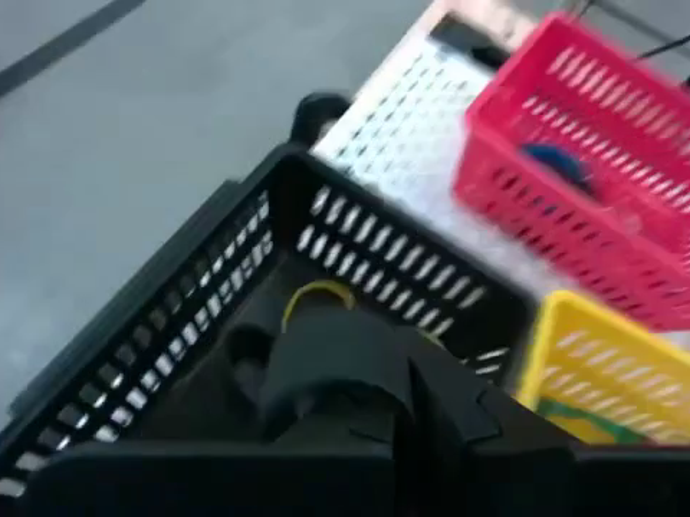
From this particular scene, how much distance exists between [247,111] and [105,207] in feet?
1.571

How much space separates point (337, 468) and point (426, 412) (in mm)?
45

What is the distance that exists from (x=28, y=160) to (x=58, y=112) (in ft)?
0.538

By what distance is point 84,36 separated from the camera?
54.20 inches

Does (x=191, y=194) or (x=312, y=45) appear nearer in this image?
(x=191, y=194)

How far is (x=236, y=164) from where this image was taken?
1.272 meters

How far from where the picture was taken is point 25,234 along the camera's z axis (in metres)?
1.088

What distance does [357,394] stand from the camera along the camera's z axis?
0.071 metres

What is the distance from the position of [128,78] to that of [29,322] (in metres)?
0.737

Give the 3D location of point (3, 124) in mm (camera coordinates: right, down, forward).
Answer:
(-879, -346, 1206)

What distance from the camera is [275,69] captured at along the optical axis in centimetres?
145.3

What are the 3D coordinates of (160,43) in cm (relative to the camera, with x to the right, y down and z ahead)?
(-55.9, -65.0, 141.6)

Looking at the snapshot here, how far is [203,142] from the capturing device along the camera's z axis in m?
1.285

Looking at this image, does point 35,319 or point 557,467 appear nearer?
point 557,467

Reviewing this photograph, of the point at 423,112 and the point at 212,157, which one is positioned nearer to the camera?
the point at 423,112

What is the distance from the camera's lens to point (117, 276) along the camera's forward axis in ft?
3.543

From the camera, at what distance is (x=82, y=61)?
1338 mm
